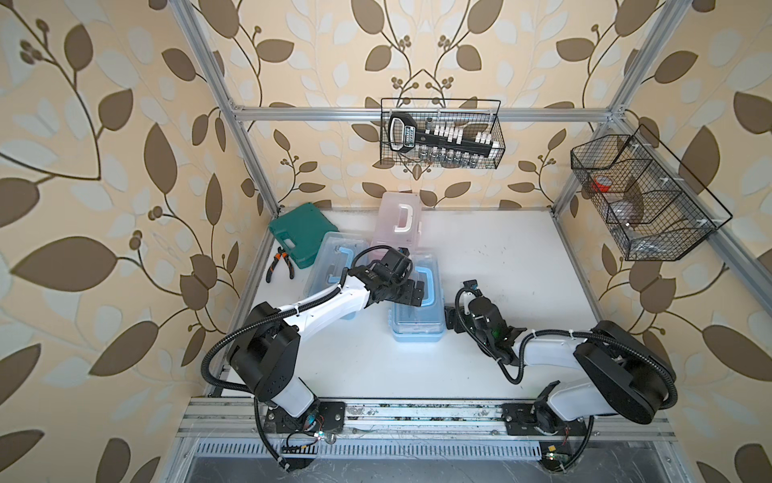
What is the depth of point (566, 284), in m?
1.009
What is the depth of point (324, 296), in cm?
52.0
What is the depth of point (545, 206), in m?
1.262
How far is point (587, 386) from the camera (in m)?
0.539
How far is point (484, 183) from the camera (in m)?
1.161
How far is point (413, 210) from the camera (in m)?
1.059
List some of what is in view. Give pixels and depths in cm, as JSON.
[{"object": "red tape roll", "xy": [601, 183], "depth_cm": 82.0}, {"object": "green plastic tool case", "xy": [306, 226], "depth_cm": 111.2}]
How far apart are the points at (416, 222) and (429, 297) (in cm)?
30.4
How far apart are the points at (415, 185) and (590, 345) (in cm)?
83.3
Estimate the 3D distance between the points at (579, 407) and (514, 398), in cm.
24.3
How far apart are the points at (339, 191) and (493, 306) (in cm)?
76.9
